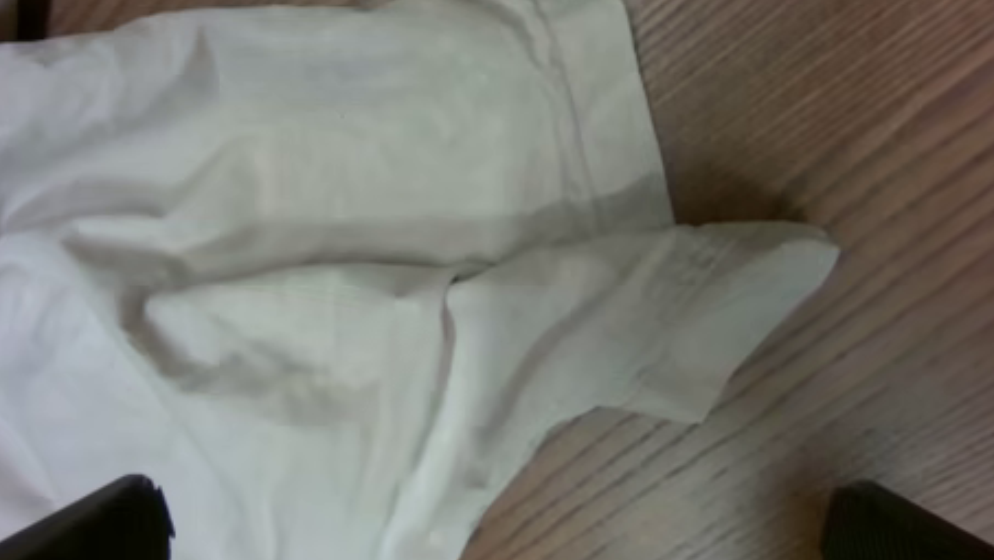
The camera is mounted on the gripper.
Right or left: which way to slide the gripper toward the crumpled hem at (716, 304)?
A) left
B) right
B
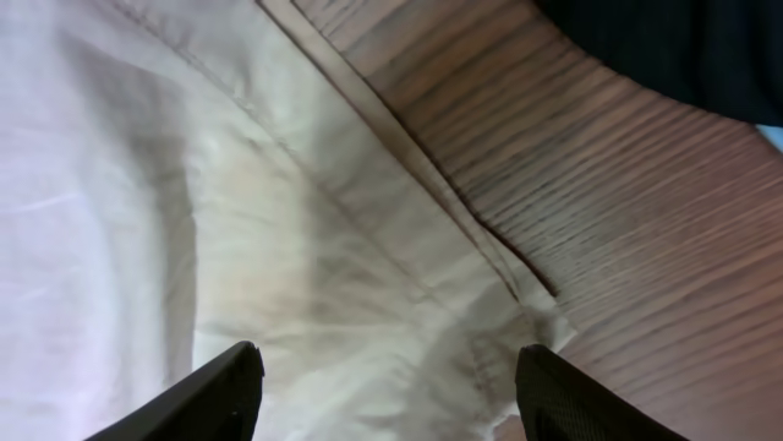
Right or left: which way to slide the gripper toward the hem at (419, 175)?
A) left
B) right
B
